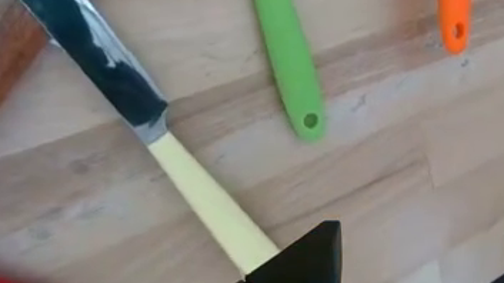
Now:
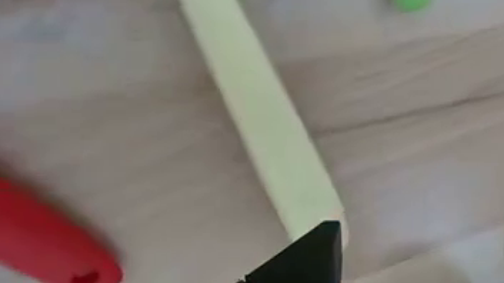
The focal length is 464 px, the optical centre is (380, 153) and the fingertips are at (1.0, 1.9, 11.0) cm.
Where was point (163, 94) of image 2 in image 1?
[165, 229]
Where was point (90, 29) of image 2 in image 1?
[117, 203]
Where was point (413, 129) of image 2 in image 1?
[339, 210]
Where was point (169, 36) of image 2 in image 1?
[163, 195]
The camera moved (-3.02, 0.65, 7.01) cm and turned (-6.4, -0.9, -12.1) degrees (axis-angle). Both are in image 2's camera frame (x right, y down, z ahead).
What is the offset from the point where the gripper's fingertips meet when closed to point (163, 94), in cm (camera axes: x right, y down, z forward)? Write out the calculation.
Match in image 1: (165, 229)
Lens distortion: small
Corrected for the turn = (165, 229) rotated by (6.4, 0.9, 12.1) degrees = (170, 131)
Disparity in y = 131 - 94 = 37 px
Pixels from centre = 131 - 153 = -22 px
Depth = (focal length × move down - pixels from centre × move ahead) / disparity = (464 × 0.65 - (-22) × 7.01) / 37 = (301.6 - (-154.22)) / 37 = 455.82 / 37 = 12.3 cm
Right of the camera = (x - centre x) × depth / focal length = (163 - 380) × 12.3 / 464 = -5.8 cm
Down from the camera = (y - centre y) × depth / focal length = (94 - 153) × 12.3 / 464 = -1.6 cm
From the fingertips = (right, down, depth) - fingertips = (-5.8, -1.6, 12.3) - (1.0, 1.9, 11.0) = (-6.8, -3.5, 1.3) cm
Between the fingers? no
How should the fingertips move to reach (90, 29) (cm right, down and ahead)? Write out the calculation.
Match in image 1: (117, 203)
Lens distortion: small
Corrected for the turn = (117, 203) rotated by (6.4, 0.9, 12.1) degrees = (127, 96)
Disparity in y = 96 - 29 = 67 px
Pixels from centre = 96 - 153 = -57 px
Depth = (focal length × move down - pixels from centre × move ahead) / disparity = (464 × 0.65 - (-57) × 7.01) / 67 = (301.6 - (-399.57)) / 67 = 701.17 / 67 = 10.5 cm
Right of the camera = (x - centre x) × depth / focal length = (90 - 380) × 10.5 / 464 = -6.6 cm
Down from the camera = (y - centre y) × depth / focal length = (29 - 153) × 10.5 / 464 = -2.8 cm
From the fingertips = (right, down, depth) - fingertips = (-6.6, -2.8, 10.5) - (1.0, 1.9, 11.0) = (-7.6, -4.7, -0.5) cm
Between the fingers? no
